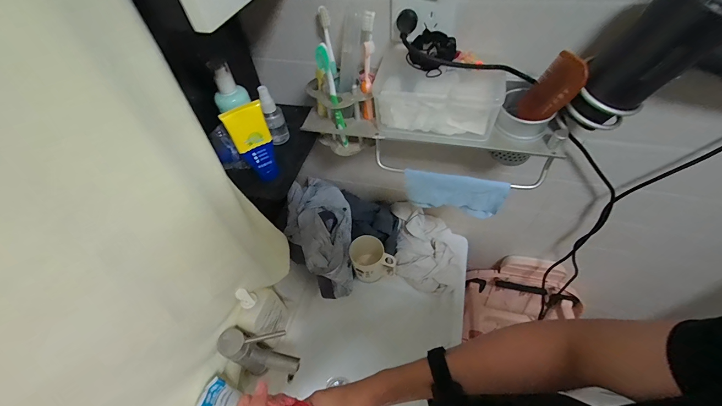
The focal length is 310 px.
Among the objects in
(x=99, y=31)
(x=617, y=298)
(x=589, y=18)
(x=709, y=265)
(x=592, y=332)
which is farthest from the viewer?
(x=617, y=298)

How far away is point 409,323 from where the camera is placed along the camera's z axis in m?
0.75

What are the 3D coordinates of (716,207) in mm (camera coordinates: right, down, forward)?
(613, 7, 530)

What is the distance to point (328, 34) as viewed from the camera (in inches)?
18.56

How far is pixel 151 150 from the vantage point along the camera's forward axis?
0.31m

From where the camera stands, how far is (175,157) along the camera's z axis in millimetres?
338

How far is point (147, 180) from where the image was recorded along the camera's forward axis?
31.8 cm

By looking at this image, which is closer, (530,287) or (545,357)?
(545,357)

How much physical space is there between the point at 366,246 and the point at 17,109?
62.8 cm

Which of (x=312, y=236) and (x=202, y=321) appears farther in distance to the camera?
(x=312, y=236)

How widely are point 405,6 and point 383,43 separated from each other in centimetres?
6.0

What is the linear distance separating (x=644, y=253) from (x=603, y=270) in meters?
0.10

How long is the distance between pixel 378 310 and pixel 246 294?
0.36 m

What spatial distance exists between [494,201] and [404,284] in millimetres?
343

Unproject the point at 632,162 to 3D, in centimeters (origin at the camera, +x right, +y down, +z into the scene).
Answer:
(44.9, -6.7, 50.8)

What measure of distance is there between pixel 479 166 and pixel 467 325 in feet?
1.52

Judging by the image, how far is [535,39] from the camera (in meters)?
0.48

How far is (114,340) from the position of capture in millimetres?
329

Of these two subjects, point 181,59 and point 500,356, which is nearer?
point 500,356

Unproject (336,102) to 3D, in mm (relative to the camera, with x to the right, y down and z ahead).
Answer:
(-36, -149, 456)

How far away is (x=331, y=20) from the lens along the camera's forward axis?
0.46 m

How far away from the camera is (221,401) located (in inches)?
21.49

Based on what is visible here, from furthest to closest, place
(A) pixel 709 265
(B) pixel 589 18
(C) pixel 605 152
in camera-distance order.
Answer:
(A) pixel 709 265 > (C) pixel 605 152 > (B) pixel 589 18
